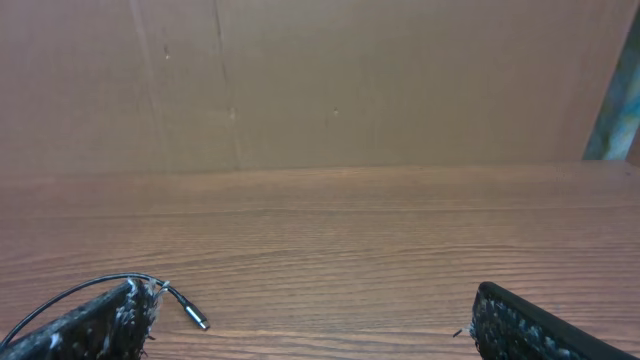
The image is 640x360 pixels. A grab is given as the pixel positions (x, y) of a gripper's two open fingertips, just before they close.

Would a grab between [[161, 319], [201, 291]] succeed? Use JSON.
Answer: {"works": true}

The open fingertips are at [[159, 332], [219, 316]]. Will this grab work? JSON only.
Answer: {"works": false, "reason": "slips"}

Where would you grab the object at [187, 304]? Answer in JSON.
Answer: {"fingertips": [[169, 314], [195, 296]]}

